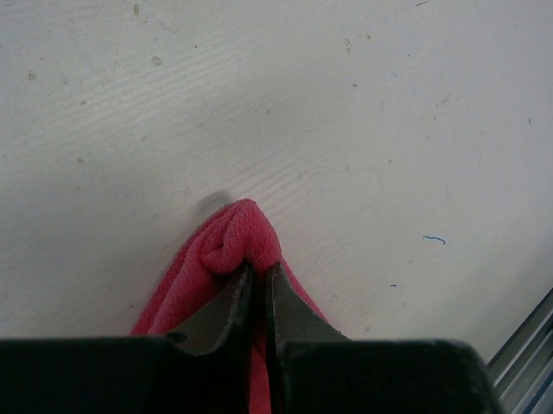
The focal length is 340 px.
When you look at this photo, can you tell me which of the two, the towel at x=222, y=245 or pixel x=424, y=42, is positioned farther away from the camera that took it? Pixel x=424, y=42.
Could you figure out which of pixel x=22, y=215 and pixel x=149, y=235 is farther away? Pixel x=149, y=235.
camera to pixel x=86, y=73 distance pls 0.120 metres.
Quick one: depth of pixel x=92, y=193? 0.125 metres.
